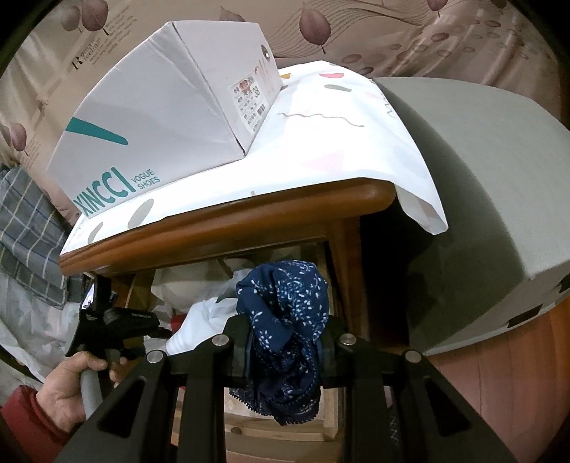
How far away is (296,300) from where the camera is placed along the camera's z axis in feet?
0.30

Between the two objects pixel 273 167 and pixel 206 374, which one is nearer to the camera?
pixel 206 374

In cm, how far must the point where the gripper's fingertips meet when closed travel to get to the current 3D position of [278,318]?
3.6

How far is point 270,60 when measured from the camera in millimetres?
220

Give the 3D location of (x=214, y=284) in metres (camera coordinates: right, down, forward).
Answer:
(-0.099, 0.061, 0.300)

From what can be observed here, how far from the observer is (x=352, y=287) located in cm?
26.1

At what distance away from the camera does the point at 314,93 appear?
196mm

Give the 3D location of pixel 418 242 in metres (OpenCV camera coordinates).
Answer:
(0.192, 0.001, 0.269)

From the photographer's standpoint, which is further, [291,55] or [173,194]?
[291,55]

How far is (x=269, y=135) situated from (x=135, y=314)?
0.27 meters

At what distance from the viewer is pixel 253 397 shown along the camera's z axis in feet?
0.28

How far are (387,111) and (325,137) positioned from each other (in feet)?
0.38

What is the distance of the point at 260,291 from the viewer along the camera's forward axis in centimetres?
10.2

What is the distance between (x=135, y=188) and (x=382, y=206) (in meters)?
0.21

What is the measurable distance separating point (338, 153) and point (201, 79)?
9.4 cm

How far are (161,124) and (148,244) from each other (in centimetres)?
9.3

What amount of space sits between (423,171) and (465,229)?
68 mm

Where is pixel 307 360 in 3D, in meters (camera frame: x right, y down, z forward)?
(0.010, 0.050, 0.083)

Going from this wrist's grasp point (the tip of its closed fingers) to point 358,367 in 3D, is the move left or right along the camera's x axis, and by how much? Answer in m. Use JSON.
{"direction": "right", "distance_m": 0.025}

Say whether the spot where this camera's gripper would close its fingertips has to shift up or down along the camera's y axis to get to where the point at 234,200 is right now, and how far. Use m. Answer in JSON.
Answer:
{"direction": "up", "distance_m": 0.059}

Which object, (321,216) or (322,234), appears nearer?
(321,216)

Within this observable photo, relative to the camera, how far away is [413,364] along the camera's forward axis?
6.0 centimetres

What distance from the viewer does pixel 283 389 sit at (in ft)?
0.27

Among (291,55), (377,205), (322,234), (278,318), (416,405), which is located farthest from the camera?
(291,55)

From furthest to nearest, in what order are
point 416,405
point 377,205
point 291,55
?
1. point 291,55
2. point 377,205
3. point 416,405

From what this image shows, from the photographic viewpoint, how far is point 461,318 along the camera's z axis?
0.492ft

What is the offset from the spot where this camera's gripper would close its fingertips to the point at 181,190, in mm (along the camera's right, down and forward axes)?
(-76, -75, 18)
